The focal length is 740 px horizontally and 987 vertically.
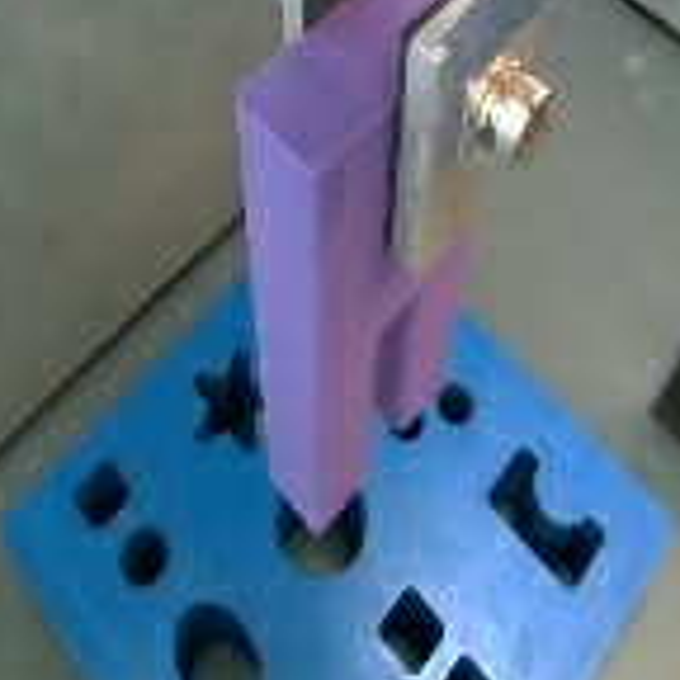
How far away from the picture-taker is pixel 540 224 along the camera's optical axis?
492mm

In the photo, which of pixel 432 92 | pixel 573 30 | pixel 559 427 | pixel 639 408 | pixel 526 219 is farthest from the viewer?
pixel 573 30

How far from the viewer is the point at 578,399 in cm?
43.8

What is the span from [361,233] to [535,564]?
9.53 inches

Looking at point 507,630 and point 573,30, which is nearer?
point 507,630

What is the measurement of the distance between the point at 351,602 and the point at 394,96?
0.239 m

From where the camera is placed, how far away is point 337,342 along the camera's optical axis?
0.501 ft

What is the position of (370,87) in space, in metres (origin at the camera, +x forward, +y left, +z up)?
(0.128, -0.005, 0.033)

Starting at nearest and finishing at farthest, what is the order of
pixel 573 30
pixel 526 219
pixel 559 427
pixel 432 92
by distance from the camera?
pixel 432 92 → pixel 559 427 → pixel 526 219 → pixel 573 30

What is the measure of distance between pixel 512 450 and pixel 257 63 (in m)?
0.239

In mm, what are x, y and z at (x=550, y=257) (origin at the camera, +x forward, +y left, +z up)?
(481, -136, 40)

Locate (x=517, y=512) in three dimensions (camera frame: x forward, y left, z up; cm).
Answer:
(39.3, -9.4, -6.8)

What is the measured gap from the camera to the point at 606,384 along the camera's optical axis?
0.443m

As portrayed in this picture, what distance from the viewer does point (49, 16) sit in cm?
36.1

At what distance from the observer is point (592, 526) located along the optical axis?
357 millimetres

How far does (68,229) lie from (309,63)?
0.311 m

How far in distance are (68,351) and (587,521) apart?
0.290 metres

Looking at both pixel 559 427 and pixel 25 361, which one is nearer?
pixel 559 427

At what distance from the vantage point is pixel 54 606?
329 millimetres

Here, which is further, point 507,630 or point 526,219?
point 526,219

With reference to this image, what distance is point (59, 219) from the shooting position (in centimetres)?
40.0

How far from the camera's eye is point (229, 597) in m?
0.334
